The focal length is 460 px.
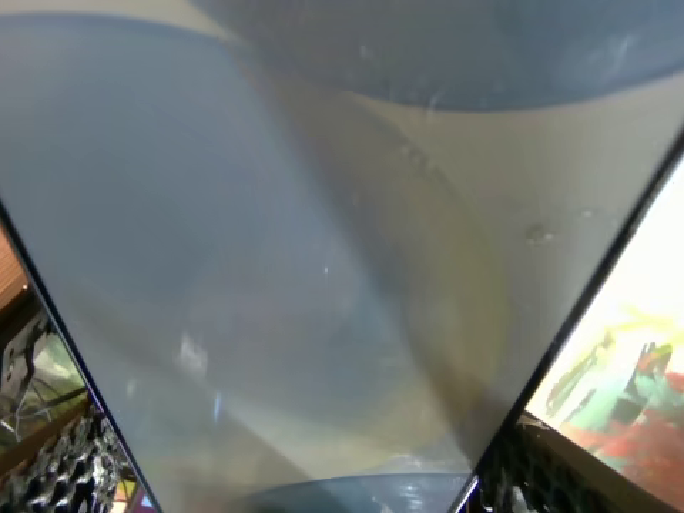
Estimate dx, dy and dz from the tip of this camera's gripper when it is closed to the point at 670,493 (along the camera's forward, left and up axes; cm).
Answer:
(131.8, -96.6, -66.1)

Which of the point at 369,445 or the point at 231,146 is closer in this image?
the point at 231,146

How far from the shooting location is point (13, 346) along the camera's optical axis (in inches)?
15.11

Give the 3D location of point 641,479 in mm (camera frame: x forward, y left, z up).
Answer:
(1411, -877, -655)

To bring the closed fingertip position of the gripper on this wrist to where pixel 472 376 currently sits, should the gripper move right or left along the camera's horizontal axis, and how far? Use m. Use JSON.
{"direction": "right", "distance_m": 0.029}

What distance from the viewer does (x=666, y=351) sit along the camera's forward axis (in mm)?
1163

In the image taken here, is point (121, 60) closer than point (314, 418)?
Yes

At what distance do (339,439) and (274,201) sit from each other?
49 mm

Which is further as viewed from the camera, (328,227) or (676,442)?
(676,442)

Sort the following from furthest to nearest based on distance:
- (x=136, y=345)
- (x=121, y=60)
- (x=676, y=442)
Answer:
(x=676, y=442) > (x=136, y=345) > (x=121, y=60)

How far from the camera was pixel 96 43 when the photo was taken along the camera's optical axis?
0.05m

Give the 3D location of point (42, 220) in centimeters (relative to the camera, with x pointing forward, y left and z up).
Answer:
(6.0, 4.1, 0.5)

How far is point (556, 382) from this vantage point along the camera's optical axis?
1.24 metres

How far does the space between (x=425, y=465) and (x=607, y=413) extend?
4.741 feet

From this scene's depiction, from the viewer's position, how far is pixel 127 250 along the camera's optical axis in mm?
63

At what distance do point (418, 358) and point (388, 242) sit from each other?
22 mm

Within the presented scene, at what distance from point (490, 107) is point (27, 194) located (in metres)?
0.06

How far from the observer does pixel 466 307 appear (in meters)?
0.07

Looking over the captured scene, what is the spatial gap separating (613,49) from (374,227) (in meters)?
0.03

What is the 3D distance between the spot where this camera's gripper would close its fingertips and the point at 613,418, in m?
1.47

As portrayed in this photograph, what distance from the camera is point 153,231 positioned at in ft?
0.20

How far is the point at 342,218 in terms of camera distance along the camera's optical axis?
6.1 centimetres

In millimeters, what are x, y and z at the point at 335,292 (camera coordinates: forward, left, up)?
(68, 1, -5)

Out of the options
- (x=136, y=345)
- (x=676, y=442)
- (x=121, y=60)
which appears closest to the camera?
(x=121, y=60)

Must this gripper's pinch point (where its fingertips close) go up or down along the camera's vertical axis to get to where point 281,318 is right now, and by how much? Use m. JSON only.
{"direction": "up", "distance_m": 0.024}

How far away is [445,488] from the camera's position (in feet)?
0.30

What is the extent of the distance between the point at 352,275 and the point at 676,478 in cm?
174.0
